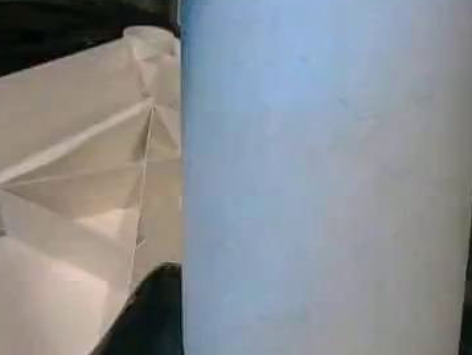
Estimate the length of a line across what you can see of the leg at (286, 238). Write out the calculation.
True size ≈ 4.0 cm
Edges: (184, 238), (468, 238)
Apparent size = 468 - 184 = 284 px
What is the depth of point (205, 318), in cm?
7.3
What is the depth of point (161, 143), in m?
0.427
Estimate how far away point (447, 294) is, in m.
0.072
